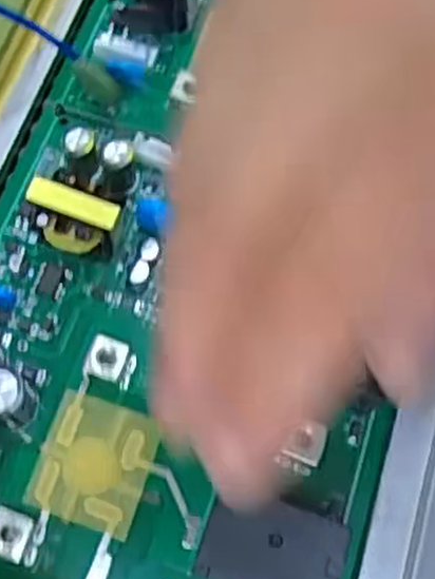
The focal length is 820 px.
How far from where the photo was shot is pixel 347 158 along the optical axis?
125mm

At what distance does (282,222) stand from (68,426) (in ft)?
0.37

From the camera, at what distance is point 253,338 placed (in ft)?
0.44

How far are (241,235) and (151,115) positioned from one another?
128 millimetres

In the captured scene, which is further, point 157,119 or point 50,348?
point 157,119

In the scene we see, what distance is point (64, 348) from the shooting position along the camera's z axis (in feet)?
0.73

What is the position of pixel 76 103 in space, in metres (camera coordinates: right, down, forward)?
(-0.044, -0.058, 0.247)

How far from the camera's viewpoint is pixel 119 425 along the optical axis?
21.8cm

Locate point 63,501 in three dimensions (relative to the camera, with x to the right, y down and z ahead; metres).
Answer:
(-0.039, 0.053, 0.213)

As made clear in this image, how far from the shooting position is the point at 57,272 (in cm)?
22.8

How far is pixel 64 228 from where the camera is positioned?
0.710 feet

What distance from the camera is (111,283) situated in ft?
0.76

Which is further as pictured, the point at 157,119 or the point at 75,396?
the point at 157,119

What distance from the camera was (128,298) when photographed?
229 millimetres

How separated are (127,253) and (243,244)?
0.347ft

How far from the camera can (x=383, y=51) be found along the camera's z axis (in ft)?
0.41

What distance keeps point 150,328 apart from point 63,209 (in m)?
0.04

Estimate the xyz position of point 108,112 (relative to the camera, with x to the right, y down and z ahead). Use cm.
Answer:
(-3.4, -5.5, 24.7)

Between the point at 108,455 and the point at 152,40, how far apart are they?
0.419 ft
